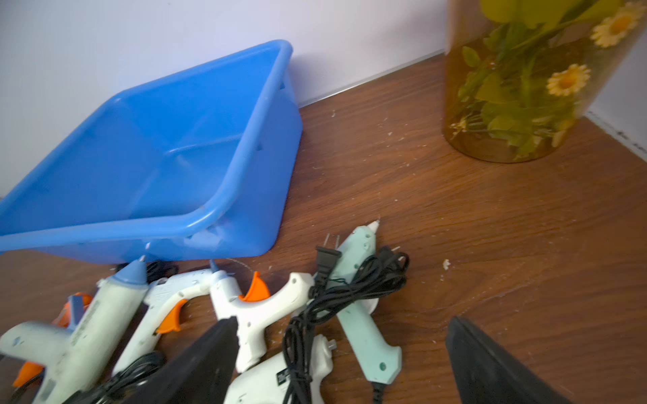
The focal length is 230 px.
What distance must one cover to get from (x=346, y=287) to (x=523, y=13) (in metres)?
0.250

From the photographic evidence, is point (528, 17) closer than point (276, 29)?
Yes

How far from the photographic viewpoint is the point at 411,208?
0.279 m

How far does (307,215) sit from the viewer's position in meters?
0.316

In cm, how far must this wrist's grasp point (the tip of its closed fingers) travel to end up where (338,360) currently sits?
14.8

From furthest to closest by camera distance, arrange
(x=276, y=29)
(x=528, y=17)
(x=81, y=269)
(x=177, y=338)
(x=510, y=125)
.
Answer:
(x=81, y=269) > (x=276, y=29) > (x=177, y=338) > (x=510, y=125) > (x=528, y=17)

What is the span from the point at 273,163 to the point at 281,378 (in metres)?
0.205

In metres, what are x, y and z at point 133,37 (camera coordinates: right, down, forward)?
(-0.319, -0.246, 0.360)

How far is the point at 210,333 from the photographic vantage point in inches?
3.01

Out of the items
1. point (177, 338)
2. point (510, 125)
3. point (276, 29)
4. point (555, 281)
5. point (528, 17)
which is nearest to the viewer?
point (528, 17)

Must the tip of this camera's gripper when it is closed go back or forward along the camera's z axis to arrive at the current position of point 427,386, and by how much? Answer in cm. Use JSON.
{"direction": "forward", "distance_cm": 9.1}

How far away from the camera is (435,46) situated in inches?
16.97

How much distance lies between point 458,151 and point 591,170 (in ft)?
0.432

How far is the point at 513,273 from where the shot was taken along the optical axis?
0.699 feet

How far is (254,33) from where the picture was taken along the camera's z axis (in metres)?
0.375

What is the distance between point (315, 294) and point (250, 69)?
34.2cm

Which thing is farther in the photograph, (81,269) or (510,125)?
(81,269)

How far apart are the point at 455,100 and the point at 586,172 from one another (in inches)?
6.15

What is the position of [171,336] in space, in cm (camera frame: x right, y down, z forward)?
(-20.3, 15.6, 28.3)

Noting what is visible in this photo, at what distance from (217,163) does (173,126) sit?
0.390 feet

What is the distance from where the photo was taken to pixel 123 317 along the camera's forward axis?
0.269 metres

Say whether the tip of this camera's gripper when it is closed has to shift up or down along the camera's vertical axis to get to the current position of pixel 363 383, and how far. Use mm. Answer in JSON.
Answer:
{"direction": "down", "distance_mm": 97}

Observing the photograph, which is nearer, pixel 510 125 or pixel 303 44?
pixel 510 125

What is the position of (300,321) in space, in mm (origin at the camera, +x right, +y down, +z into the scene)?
(-30, 102, 208)

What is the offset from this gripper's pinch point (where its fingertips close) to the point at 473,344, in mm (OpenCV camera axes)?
(43, -5, -16)

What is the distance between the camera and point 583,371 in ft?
0.546

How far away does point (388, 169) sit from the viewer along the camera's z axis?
0.322 m
